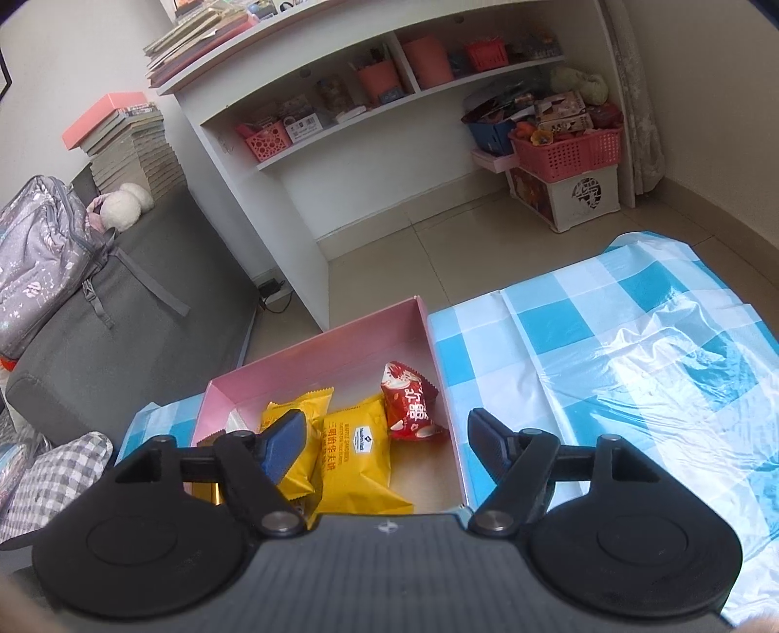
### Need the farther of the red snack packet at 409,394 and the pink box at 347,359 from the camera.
The pink box.

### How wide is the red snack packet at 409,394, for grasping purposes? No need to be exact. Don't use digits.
Four centimetres.

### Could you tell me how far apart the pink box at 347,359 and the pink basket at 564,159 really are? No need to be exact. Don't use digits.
Seventy-six centimetres.

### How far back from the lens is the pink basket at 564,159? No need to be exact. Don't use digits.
Seventy-five centimetres.

